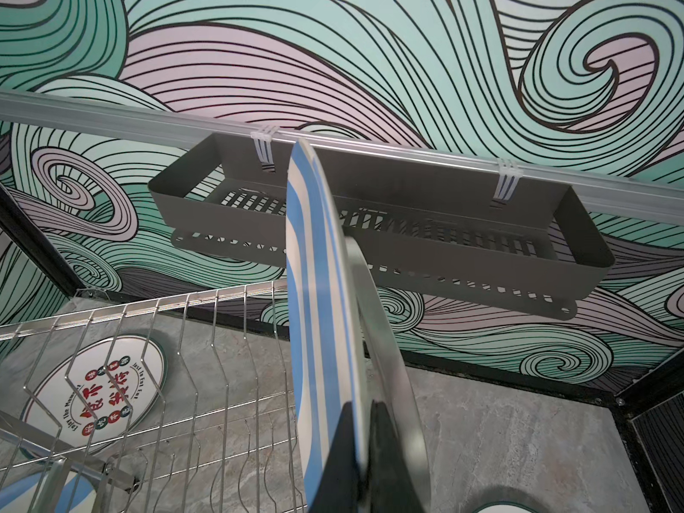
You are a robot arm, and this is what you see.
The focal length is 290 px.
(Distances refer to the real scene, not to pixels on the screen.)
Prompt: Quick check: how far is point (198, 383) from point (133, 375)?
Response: roughly 116 millimetres

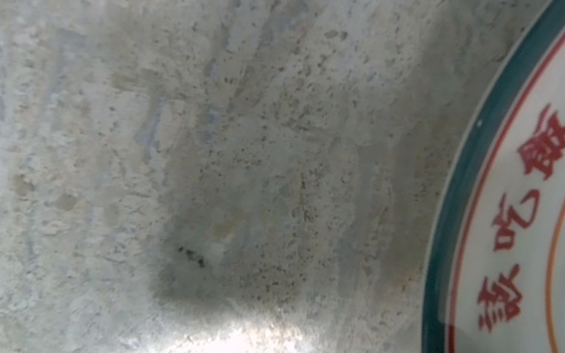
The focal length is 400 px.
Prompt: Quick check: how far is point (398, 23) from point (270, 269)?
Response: roughly 71 millimetres

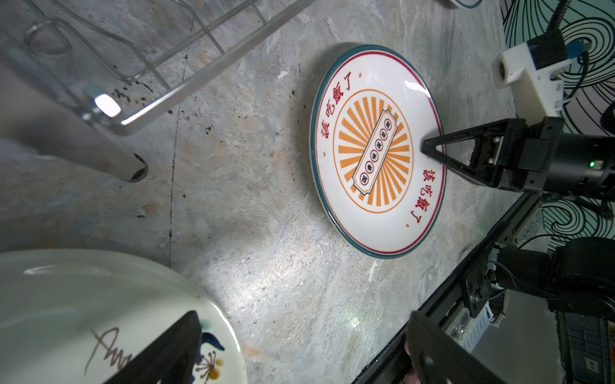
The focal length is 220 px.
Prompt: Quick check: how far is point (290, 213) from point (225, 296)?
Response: roughly 78 millimetres

